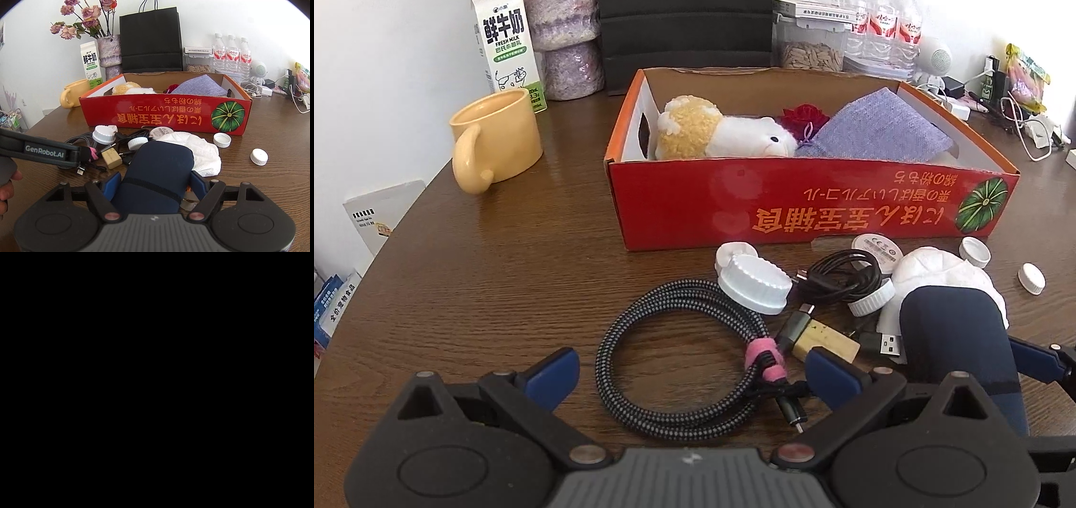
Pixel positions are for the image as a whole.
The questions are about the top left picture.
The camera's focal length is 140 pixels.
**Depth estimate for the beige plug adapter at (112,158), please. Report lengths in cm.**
About 19.3 centimetres from the camera.

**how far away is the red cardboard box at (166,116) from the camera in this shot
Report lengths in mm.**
243 millimetres, roughly.

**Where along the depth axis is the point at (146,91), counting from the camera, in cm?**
I'd estimate 32.0 centimetres.

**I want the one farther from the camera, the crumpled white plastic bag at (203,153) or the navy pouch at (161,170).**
I think the crumpled white plastic bag.

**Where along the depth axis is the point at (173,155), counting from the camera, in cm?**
Maybe 13.7 centimetres.

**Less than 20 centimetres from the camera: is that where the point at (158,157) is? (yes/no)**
Yes

